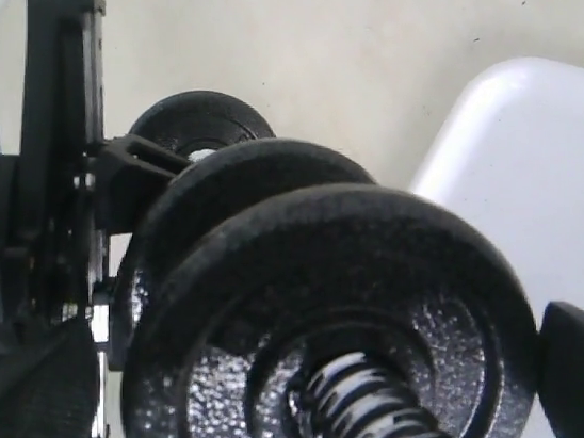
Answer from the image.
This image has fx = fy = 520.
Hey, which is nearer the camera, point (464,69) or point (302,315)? Point (302,315)
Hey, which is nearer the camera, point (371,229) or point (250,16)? Point (371,229)
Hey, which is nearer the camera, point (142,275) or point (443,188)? Point (142,275)
